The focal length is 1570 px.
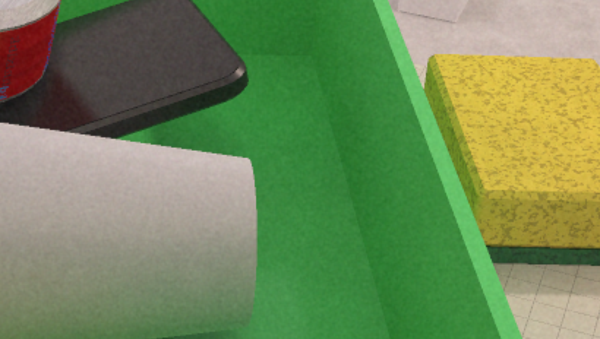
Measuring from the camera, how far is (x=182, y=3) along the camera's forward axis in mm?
530

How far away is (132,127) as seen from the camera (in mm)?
476

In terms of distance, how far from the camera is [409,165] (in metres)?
0.441

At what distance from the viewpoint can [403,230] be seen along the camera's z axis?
448mm

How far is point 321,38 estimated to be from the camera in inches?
23.44

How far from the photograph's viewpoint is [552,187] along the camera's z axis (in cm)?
50.0

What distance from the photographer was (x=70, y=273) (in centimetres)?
40.5

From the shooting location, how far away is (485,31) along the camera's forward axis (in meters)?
2.514

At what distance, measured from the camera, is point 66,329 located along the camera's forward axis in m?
0.414
